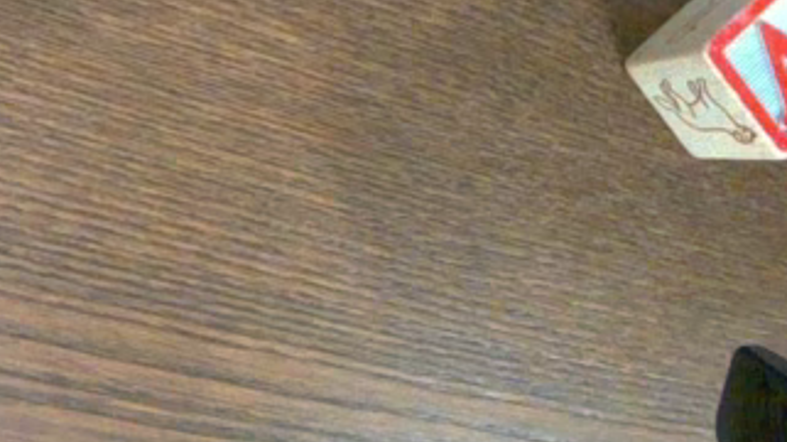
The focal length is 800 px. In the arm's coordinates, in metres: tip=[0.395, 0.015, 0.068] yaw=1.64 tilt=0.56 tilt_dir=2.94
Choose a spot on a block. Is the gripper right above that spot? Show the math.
Block: pixel (751, 67)
Where the gripper would land: (271, 299)
Error right in the picture ~ 0.094 m
Error up in the picture ~ 0.049 m
Picture right, in the arm's axes = (cos(yaw), sin(yaw)) = (cos(1.64), sin(1.64)) = (-0.069, 0.998)
Picture up, in the arm's axes = (-sin(yaw), cos(yaw)) = (-0.998, -0.069)
Move = error right * picture right + error up * picture up = 0.094 * (-0.069, 0.998) + 0.049 * (-0.998, -0.069) = (-0.055, 0.090) m
Target = tip + move = (0.395, 0.015) + (-0.055, 0.090) = (0.340, 0.105) m
Distance to move = sqrt((-0.055)**2 + 0.090**2) = 0.105 m
Lined up (within 0.02 m)? 0.105 >= 0.02, so no
